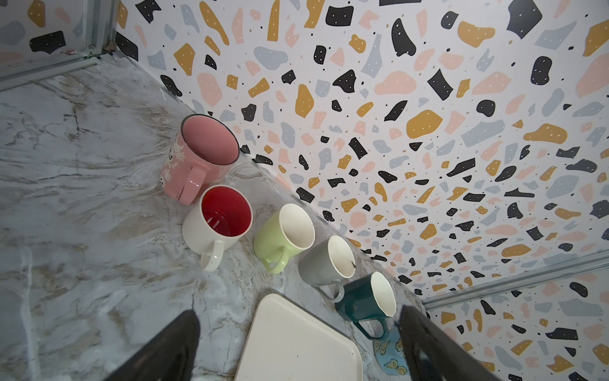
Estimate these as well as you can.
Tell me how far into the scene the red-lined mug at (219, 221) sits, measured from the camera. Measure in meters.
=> 0.379 meters
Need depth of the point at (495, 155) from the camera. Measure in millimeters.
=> 469 millimeters
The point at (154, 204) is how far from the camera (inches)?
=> 13.0 inches
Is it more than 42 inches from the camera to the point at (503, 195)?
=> No
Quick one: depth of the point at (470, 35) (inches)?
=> 13.9 inches
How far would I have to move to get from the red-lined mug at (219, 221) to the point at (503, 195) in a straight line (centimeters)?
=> 66.2 centimeters
